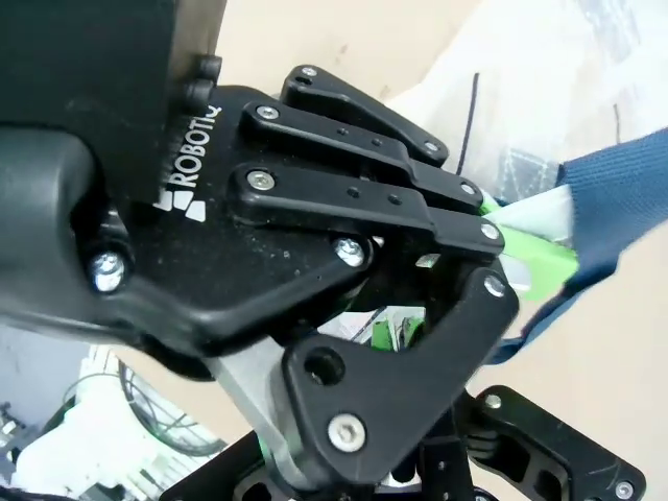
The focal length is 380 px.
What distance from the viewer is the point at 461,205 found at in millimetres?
115

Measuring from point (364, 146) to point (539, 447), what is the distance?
91 millimetres

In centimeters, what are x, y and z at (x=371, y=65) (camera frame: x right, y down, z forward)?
(4.3, -19.8, 34.7)

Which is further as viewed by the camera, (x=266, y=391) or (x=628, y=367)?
(x=628, y=367)

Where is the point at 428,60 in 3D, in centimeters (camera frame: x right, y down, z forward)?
(9.9, -20.1, 33.4)

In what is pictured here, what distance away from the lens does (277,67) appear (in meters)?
0.37

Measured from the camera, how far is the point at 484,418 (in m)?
0.09

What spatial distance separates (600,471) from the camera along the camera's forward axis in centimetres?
6.2

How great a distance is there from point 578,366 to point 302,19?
1.513 feet

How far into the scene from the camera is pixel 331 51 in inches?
13.97

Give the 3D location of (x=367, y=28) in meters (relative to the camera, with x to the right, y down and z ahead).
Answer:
(0.041, -0.244, 0.345)

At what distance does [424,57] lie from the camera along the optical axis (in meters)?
0.34

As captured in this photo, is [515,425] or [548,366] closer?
[515,425]

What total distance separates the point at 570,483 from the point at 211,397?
0.38 metres

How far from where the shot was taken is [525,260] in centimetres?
12.1

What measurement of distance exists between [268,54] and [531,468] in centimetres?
41.9

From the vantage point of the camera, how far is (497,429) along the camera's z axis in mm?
87

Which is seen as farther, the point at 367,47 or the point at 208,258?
the point at 367,47

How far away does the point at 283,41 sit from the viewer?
1.198 ft

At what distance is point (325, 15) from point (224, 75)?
0.426 feet

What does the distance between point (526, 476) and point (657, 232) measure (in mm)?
355
